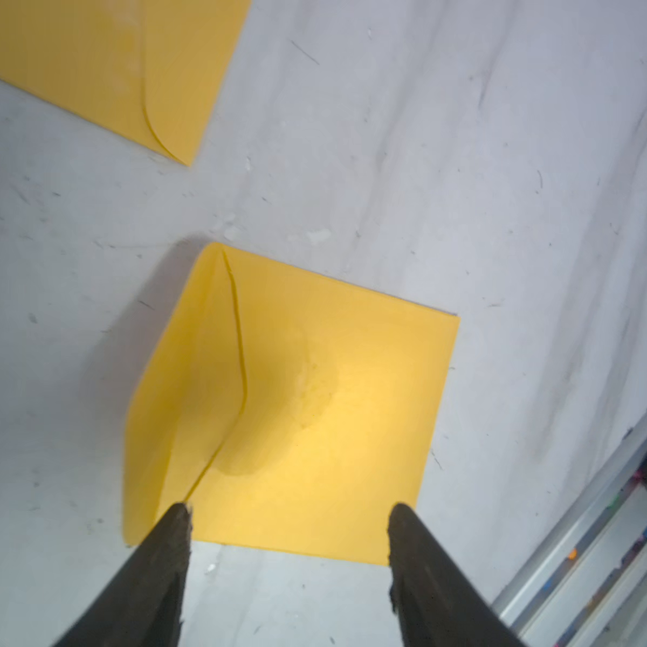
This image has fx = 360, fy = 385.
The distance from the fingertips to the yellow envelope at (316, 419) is 61 mm.
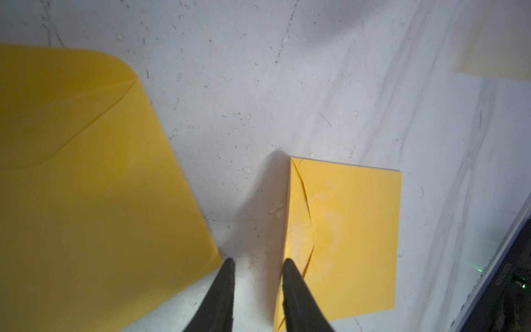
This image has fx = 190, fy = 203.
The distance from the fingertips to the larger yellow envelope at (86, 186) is 96 mm.
